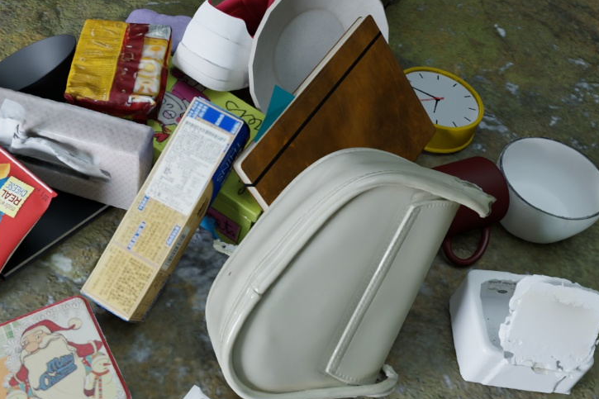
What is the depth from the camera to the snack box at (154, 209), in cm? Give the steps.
Opposite edges: (224, 109), (107, 311)
Physical size across the view ≈ 21.3 cm
Apparent size = sqrt((224 - 107)^2 + (311 - 109)^2) = 233 px
Focal length ≈ 760 px
Distance from the camera = focal length * physical size / apparent size = 760 * 21.3 / 233 = 69.5 cm
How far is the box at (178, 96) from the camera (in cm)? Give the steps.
Opposite edges: (169, 66), (237, 243)
Physical size across the view ≈ 20.0 cm
Apparent size = sqrt((237 - 169)^2 + (243 - 66)^2) = 190 px
Distance from the camera = focal length * physical size / apparent size = 760 * 20.0 / 190 = 80.0 cm
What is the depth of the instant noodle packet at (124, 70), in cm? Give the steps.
Opposite edges: (130, 22), (111, 115)
Physical size across the view ≈ 9.9 cm
Apparent size = sqrt((130 - 111)^2 + (115 - 22)^2) = 95 px
Distance from the camera = focal length * physical size / apparent size = 760 * 9.9 / 95 = 79.2 cm
